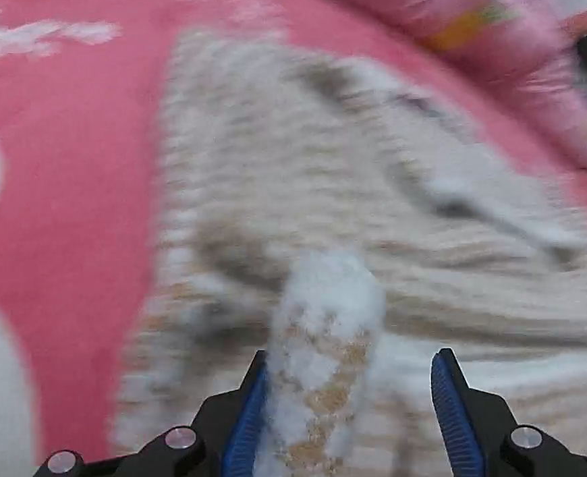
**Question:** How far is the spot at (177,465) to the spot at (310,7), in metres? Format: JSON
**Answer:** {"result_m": 0.565}

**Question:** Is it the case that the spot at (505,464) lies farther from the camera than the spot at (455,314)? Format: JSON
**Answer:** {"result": false}

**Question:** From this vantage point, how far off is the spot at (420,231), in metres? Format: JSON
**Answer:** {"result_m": 0.195}

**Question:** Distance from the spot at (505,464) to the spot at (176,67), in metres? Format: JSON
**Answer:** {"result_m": 0.210}

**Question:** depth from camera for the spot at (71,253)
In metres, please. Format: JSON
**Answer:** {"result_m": 0.123}

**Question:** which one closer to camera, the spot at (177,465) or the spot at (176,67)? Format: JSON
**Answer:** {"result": "spot at (177,465)"}

